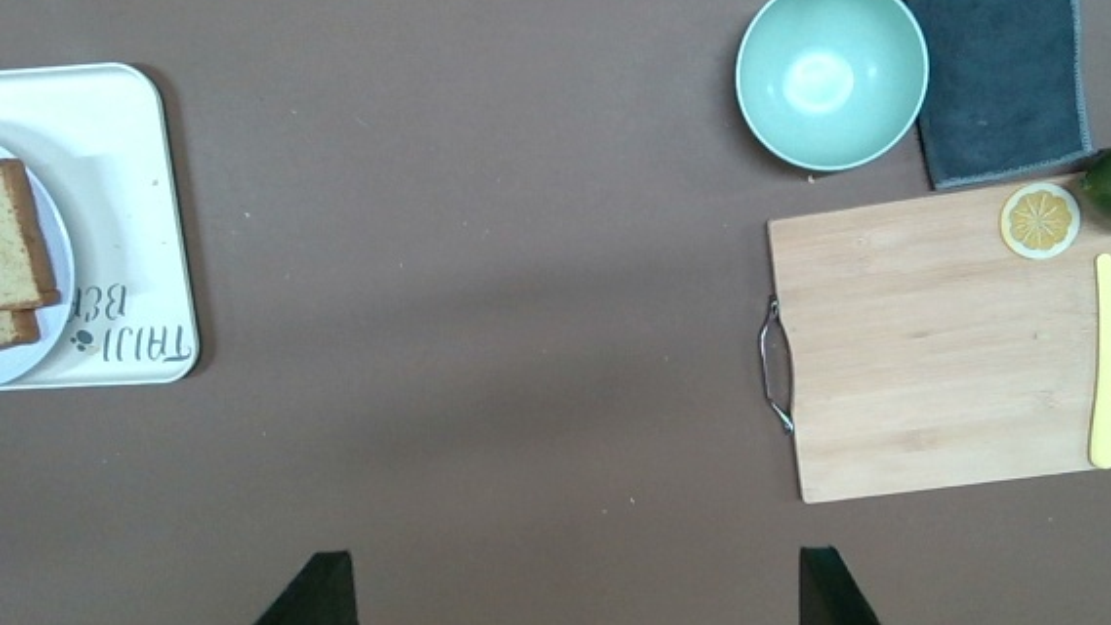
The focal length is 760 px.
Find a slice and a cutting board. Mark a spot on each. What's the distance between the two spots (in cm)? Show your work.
Slice: pixel (28, 284), depth ≈ 60.4 cm
Cutting board: pixel (944, 350), depth ≈ 59.2 cm
Gap across the image ≈ 73.5 cm
Depth gap = 60.4 - 59.2 = 1.2 cm
Distance = √(gap across the image² + depth gap²) = √(73.5² + 1.2²) = 73.5 cm
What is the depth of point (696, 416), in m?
0.623
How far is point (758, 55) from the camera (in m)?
0.549
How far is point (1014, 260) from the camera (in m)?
0.578
